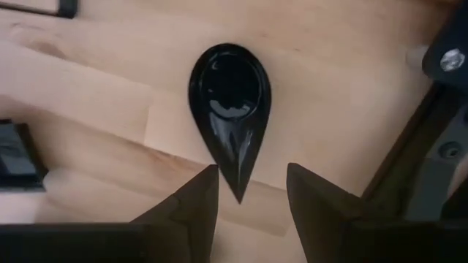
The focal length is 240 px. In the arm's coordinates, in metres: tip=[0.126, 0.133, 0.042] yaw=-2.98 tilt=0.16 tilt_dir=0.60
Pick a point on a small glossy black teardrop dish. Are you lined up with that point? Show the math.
Small glossy black teardrop dish: pixel (229, 91)
Spot straight below the gripper: (258, 138)
Offset right in the image ≈ -0.018 m
Offset up in the image ≈ 0.027 m
Image right, in the arm's axes = (cos(yaw), sin(yaw)) = (cos(-2.98), sin(-2.98)) = (-0.987, -0.161)
Image up, in the arm's axes = (-sin(yaw), cos(yaw)) = (0.161, -0.987)
Move = offset right * image right + offset up * image up = -0.018 * (-0.987, -0.161) + 0.027 * (0.161, -0.987) = (0.022, -0.024) m
Target = tip + move = (0.126, 0.133) + (0.022, -0.024) = (0.148, 0.109) m
Length of the move = sqrt(0.022^2 + (-0.024)^2) = 0.033 m
Lined up (within 0.02 m)? 0.033 >= 0.02, so no
